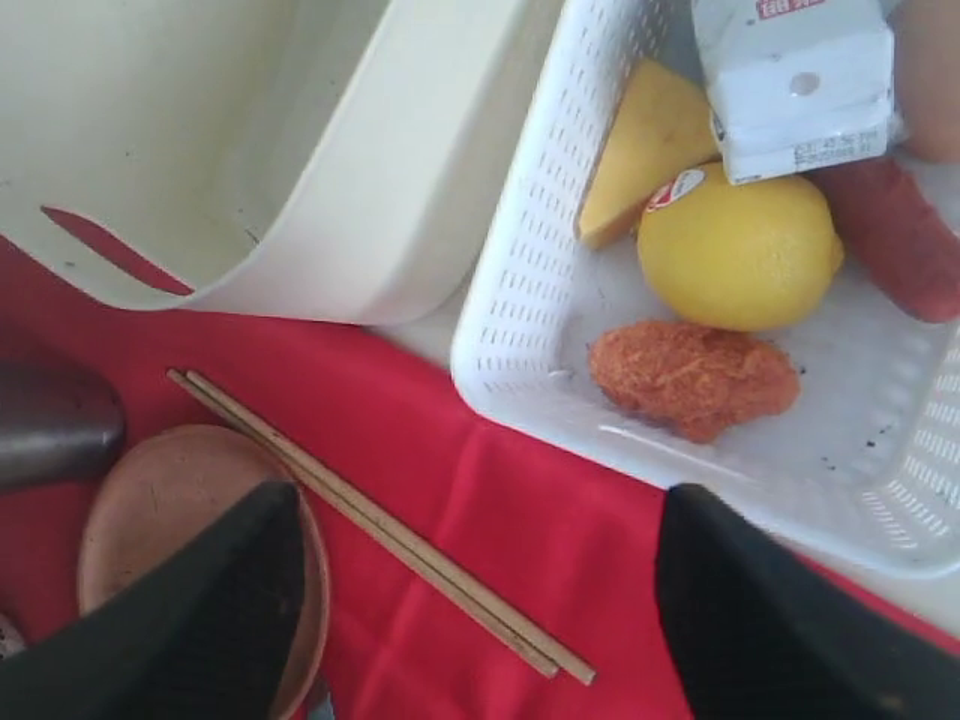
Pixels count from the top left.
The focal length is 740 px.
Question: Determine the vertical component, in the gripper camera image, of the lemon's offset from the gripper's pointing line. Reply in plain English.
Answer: Target offset 0.013m up.

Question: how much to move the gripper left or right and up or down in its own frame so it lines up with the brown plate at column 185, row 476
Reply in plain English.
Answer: The gripper should go 0.141m left and 0.120m down.

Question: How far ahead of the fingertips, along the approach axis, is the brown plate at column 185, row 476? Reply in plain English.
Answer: About 0.217m.

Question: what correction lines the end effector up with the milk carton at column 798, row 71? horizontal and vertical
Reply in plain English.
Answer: Roughly 0.088m right and 0.069m up.

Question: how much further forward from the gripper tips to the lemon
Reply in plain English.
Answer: It's 0.127m.

